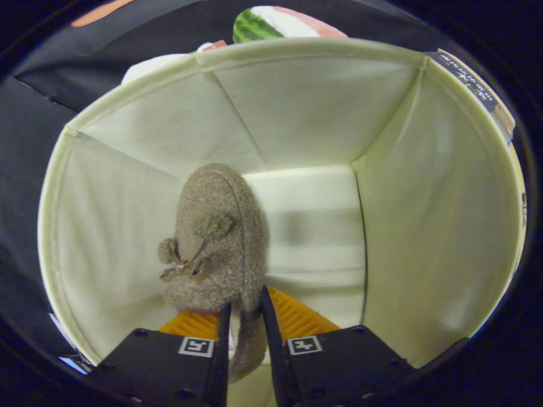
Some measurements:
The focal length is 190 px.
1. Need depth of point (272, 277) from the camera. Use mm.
173 millimeters
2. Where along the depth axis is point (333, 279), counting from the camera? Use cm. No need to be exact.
17 centimeters
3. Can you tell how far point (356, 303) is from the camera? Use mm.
156 millimeters
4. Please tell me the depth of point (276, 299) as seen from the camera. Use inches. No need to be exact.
5 inches
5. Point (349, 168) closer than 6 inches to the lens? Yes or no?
No
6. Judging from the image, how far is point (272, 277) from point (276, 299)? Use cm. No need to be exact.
6 centimeters
